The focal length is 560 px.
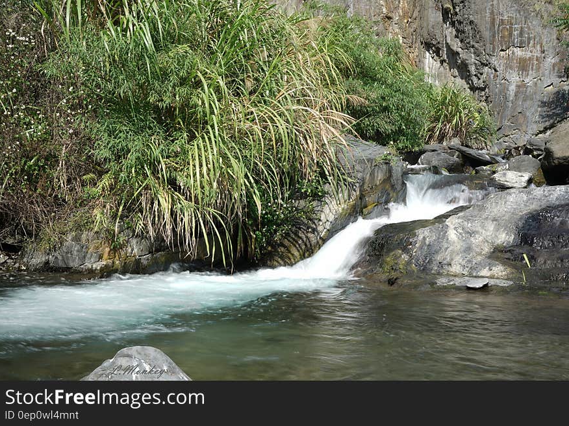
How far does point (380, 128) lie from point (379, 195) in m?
2.60

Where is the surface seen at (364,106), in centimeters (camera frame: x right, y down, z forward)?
(142, -191, 1003)

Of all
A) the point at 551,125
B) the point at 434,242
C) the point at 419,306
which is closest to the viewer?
the point at 419,306

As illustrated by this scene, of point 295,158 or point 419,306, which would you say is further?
point 295,158

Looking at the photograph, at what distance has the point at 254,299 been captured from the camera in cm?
563

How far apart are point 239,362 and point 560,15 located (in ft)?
48.5

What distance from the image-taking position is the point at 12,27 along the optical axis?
23.0 feet

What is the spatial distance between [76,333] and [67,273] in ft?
7.68

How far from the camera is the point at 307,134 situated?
694 centimetres

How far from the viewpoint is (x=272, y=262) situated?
23.7 feet

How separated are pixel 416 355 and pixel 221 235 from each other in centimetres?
367

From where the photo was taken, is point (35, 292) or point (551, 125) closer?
point (35, 292)

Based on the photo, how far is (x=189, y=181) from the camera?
611cm

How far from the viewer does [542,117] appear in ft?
49.5

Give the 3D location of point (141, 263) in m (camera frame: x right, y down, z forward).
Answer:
(-1.67, 0.59, 6.56)

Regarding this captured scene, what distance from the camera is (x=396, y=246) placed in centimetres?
675

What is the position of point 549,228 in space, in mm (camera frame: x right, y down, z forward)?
(3019, 177, 6410)

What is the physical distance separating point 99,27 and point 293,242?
3.59 metres

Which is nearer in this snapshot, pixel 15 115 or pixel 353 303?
pixel 353 303

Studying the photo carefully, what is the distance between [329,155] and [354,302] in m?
2.50

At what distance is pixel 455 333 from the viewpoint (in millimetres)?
4334

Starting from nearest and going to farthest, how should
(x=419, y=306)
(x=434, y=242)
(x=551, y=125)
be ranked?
(x=419, y=306), (x=434, y=242), (x=551, y=125)
